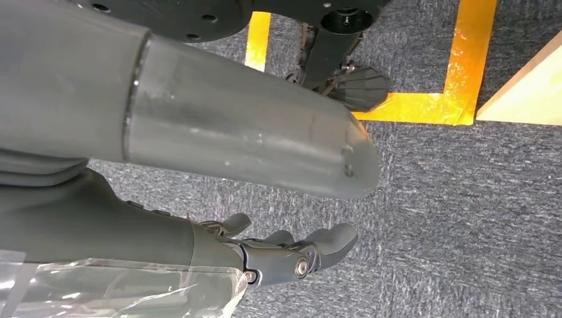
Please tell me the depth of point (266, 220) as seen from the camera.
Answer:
0.722 metres
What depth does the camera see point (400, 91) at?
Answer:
0.600 metres
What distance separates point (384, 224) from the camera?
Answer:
0.606 metres
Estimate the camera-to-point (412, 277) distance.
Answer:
0.580 metres
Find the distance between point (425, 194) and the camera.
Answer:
0.574 metres
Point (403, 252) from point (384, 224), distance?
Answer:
0.066 metres
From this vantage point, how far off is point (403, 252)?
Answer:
0.589 metres
